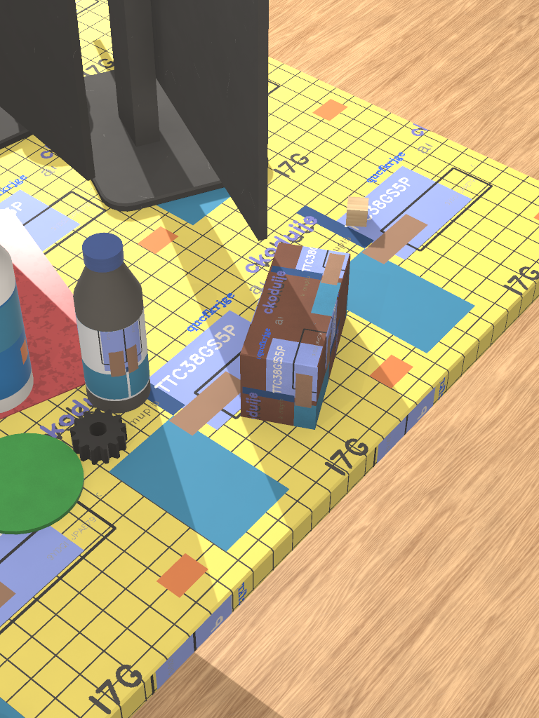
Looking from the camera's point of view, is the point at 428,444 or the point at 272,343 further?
the point at 428,444

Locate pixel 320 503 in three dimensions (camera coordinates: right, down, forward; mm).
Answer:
(39, 111, 1007)

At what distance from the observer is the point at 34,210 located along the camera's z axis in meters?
1.243

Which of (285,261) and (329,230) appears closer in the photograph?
(285,261)

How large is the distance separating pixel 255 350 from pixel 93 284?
5.29 inches

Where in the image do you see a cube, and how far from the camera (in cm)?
(357, 211), 121.7 cm

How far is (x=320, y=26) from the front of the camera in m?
2.731

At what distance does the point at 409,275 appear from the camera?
1183mm

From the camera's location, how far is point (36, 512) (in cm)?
99.2

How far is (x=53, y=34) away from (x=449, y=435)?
108.3 cm

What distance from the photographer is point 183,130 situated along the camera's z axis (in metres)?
1.315

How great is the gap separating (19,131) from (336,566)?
783 millimetres

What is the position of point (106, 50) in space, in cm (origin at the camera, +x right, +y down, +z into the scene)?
(-17.8, -33.7, 143.1)

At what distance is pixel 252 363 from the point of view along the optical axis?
101.6cm

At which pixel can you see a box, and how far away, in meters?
(294, 336), 1.025 meters

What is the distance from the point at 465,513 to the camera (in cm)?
186.0

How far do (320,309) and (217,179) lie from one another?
268 mm

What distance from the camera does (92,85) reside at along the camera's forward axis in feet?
4.489

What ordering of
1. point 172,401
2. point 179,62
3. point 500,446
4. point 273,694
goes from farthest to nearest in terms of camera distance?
point 500,446
point 273,694
point 179,62
point 172,401
